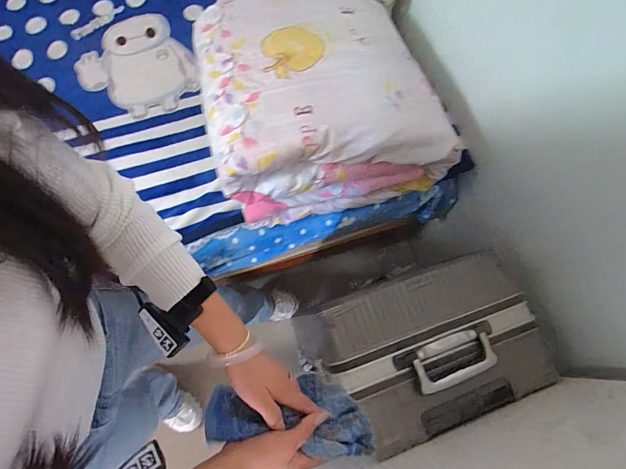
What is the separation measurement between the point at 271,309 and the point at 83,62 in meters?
1.050

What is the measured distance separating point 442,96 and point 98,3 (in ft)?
4.023

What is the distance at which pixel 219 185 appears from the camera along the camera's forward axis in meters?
0.890

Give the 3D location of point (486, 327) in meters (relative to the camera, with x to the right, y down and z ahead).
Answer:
(0.334, 0.180, 0.717)

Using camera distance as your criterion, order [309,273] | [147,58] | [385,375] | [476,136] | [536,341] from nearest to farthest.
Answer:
[385,375]
[536,341]
[476,136]
[147,58]
[309,273]

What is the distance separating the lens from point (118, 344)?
1.531 feet

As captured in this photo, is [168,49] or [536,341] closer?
[536,341]

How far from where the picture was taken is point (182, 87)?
3.394 feet

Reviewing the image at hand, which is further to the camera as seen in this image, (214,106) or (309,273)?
(309,273)

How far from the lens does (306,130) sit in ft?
2.093

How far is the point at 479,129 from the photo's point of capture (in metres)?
0.948

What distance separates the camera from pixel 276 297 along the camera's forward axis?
4.229 ft

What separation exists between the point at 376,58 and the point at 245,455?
74.3 cm

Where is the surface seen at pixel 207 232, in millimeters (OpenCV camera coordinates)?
(-264, -6, 848)

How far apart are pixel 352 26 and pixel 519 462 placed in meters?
0.812

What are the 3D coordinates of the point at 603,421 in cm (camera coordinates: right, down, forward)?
(38.2, 24.7, 50.6)

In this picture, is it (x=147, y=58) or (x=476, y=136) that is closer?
(x=476, y=136)

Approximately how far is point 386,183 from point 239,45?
44.7 centimetres

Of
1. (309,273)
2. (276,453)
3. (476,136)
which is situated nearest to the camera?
(276,453)

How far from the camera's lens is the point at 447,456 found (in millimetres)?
567

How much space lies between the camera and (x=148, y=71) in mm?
1071

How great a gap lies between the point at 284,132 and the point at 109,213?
37.2cm

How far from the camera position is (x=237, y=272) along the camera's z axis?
1.060 metres
